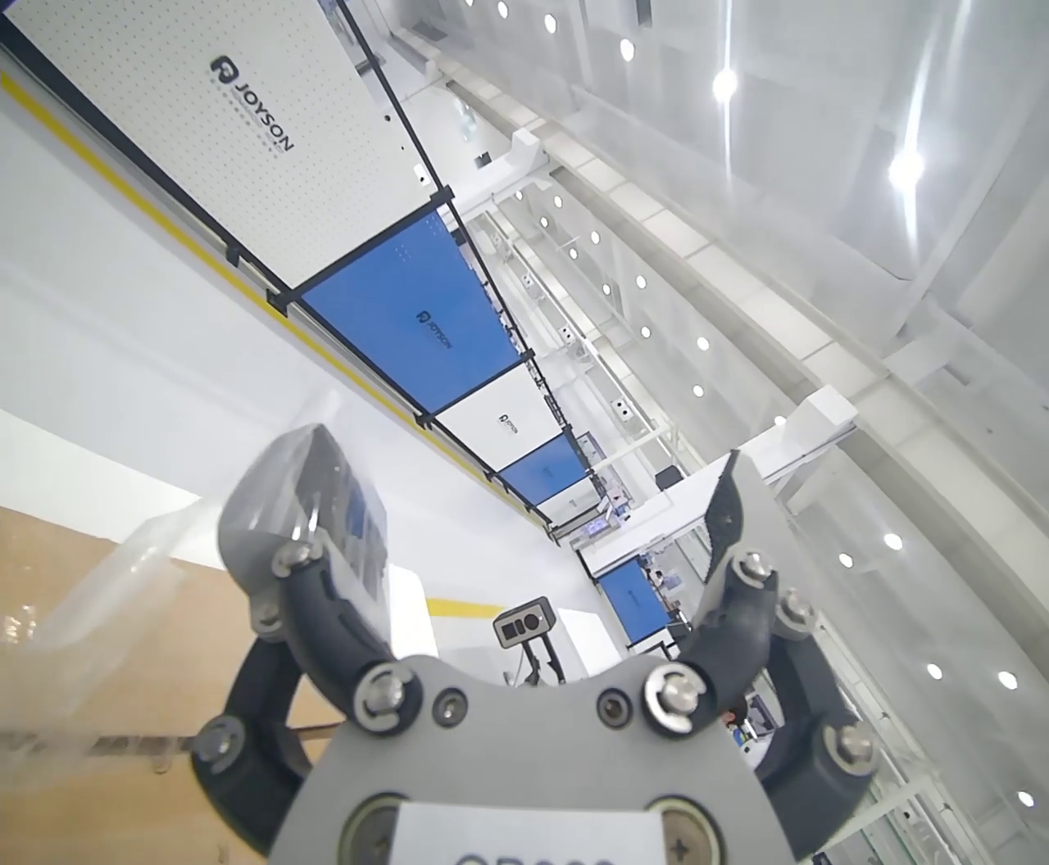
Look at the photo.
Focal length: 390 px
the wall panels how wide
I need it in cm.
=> 94 centimeters
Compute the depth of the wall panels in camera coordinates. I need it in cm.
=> 257 centimeters
